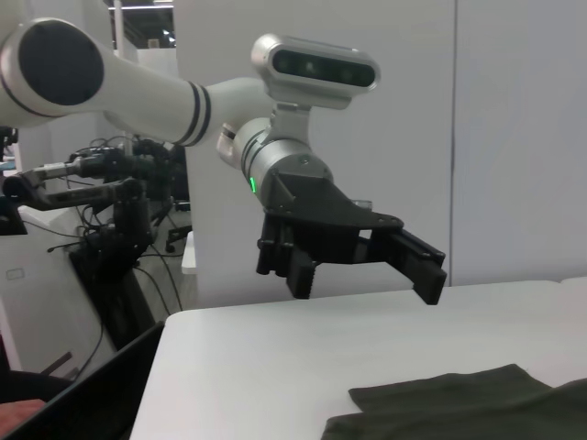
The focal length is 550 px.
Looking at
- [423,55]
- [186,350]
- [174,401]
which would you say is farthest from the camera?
[423,55]

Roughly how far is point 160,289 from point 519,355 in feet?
5.077

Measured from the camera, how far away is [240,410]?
548mm

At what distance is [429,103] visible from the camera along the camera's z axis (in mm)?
822

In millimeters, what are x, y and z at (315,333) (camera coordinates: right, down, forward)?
(21, 143, 717)

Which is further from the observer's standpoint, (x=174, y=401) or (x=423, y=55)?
(x=423, y=55)

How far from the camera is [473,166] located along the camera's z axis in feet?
2.787

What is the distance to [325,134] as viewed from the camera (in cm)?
81.1

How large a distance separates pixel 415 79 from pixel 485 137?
14.2cm

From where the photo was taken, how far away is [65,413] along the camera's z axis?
1.931 ft

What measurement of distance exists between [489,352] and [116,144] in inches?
54.16

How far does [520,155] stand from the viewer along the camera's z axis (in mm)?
854

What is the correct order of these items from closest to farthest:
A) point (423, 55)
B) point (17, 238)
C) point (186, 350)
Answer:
point (186, 350) < point (423, 55) < point (17, 238)

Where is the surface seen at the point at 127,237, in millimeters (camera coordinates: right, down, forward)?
(-465, 42, 1515)

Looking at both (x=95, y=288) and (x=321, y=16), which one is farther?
(x=95, y=288)

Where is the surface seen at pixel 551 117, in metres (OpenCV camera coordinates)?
(0.381, -0.158, 0.846)

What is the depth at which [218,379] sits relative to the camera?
0.609m

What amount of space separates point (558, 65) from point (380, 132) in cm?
28.2

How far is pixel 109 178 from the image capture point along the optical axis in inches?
59.75

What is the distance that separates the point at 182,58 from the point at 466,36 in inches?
15.99

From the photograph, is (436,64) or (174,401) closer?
(174,401)

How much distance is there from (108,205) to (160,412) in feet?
3.551

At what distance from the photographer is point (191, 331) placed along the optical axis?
0.746 metres
